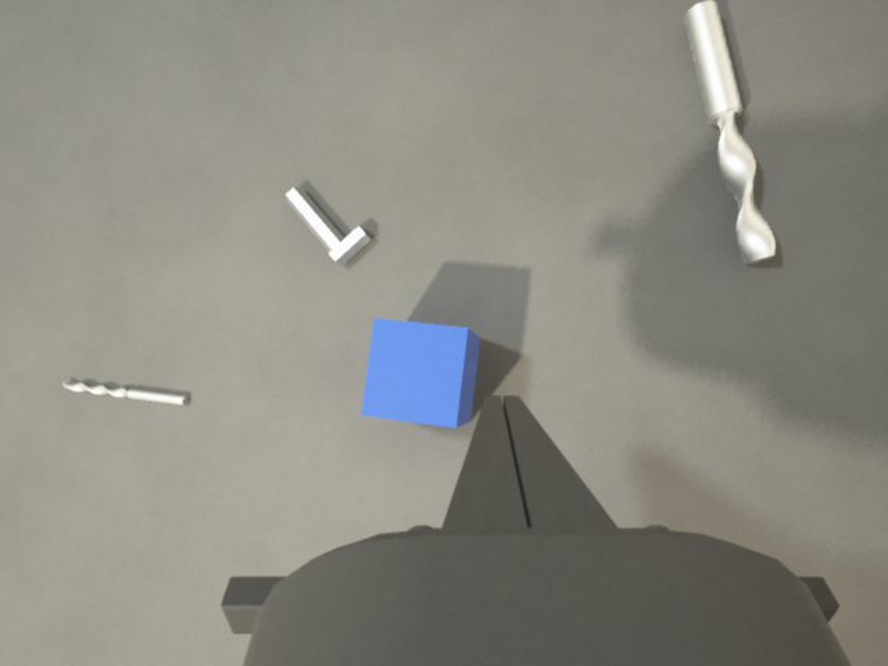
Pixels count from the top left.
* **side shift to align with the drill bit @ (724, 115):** right by 8.7 cm
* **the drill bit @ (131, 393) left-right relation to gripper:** left
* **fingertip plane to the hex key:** 10.7 cm
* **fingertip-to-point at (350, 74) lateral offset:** left by 5.5 cm
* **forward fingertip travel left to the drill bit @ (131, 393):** 7.7 cm
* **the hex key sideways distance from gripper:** left by 6.2 cm
